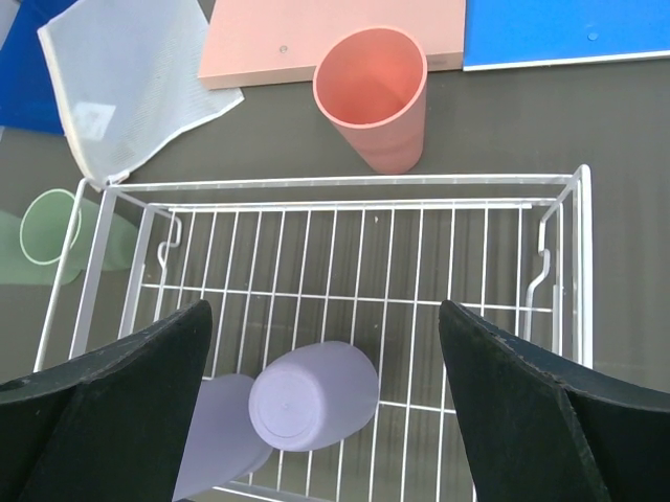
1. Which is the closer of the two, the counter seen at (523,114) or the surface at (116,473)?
surface at (116,473)
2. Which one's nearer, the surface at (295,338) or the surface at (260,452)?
surface at (260,452)
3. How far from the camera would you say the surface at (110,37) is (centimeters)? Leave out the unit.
57.6
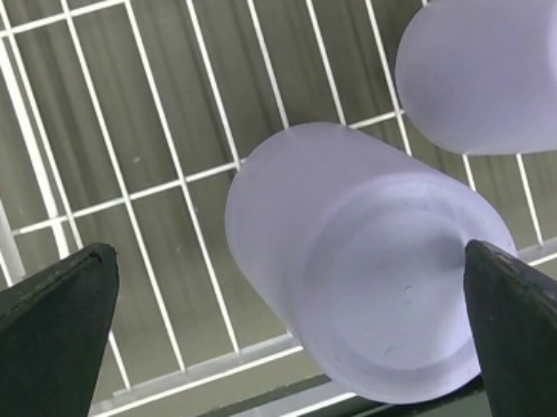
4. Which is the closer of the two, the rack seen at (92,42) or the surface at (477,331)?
surface at (477,331)
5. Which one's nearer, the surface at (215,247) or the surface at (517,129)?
surface at (517,129)
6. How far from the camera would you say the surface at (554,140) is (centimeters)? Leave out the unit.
19.6
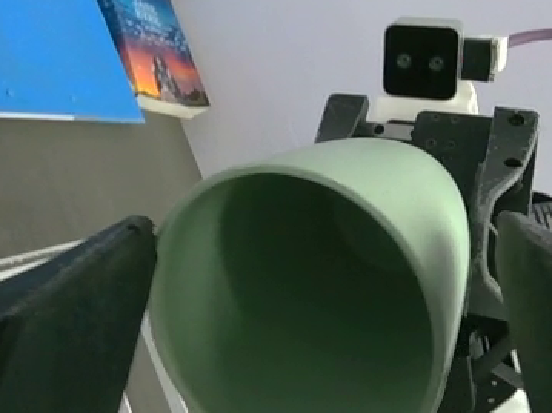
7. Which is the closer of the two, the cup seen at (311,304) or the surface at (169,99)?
cup seen at (311,304)
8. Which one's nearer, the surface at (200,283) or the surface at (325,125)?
surface at (200,283)
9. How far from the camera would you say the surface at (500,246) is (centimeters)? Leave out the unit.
14.2
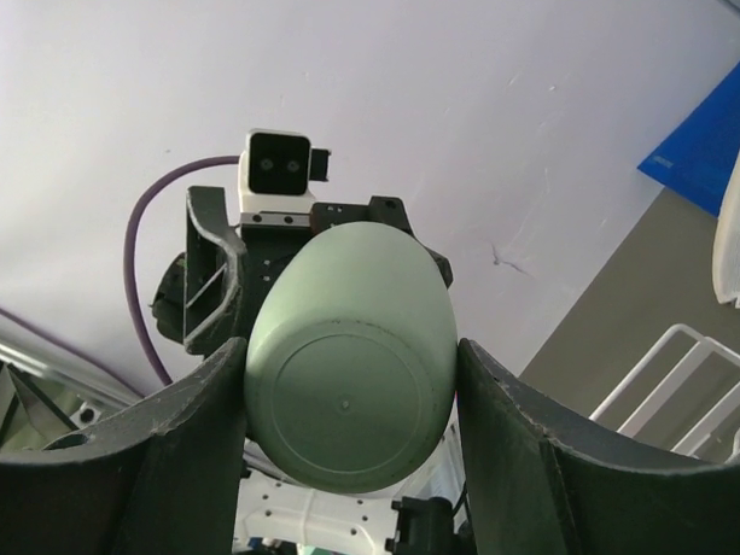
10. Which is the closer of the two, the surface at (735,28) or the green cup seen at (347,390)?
green cup seen at (347,390)
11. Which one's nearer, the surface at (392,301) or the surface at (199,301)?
surface at (392,301)
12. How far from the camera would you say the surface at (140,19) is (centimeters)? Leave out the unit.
65.6
